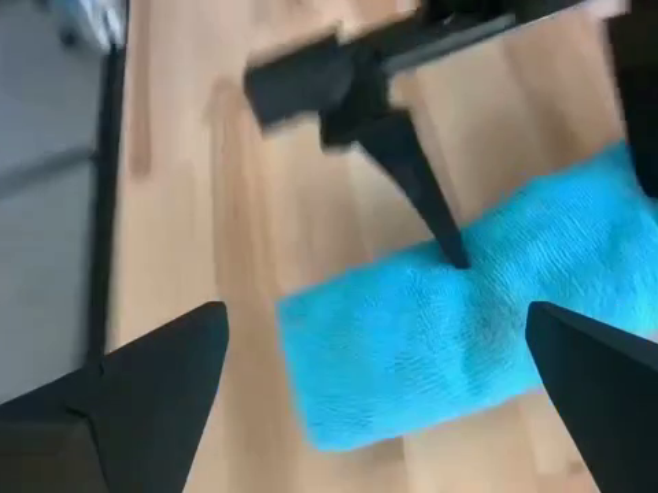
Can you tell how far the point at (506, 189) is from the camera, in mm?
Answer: Close to 207mm.
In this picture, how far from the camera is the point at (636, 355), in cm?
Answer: 7.5cm.
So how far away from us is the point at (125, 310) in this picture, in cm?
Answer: Depth: 25.6cm.
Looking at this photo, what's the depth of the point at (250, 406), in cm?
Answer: Roughly 20.8cm from the viewpoint.
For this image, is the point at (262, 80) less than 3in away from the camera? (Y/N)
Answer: N
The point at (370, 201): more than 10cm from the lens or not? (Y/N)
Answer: Y
